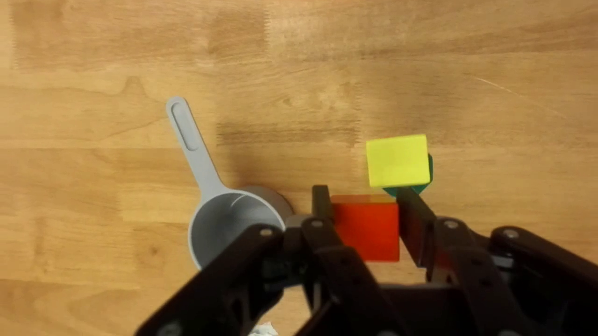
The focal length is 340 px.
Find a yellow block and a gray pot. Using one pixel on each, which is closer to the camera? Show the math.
Yellow block: at (397, 161), depth ≈ 19.8 cm
Gray pot: at (228, 214), depth ≈ 32.1 cm
Comparison: 19.8 < 32.1
Closer: yellow block
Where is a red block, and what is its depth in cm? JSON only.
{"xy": [369, 235], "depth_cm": 15.8}
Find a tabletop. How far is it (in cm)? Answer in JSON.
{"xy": [289, 93], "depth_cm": 31.2}
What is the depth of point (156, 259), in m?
0.36
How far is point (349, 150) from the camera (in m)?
0.31
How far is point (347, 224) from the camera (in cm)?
16.0
